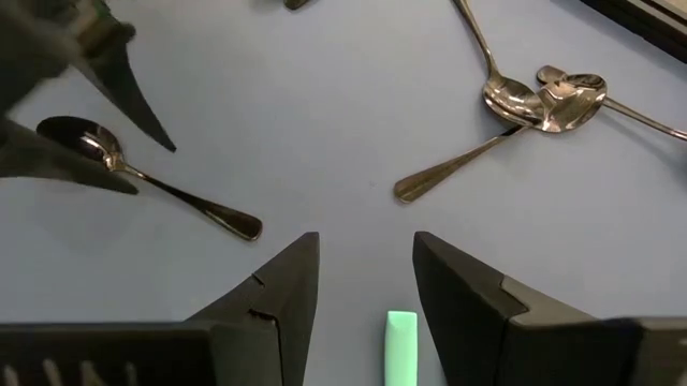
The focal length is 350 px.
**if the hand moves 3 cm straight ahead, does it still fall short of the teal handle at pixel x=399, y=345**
yes

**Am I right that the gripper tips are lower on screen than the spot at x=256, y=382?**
no

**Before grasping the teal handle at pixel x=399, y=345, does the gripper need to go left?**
no

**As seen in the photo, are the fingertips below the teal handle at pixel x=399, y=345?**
no

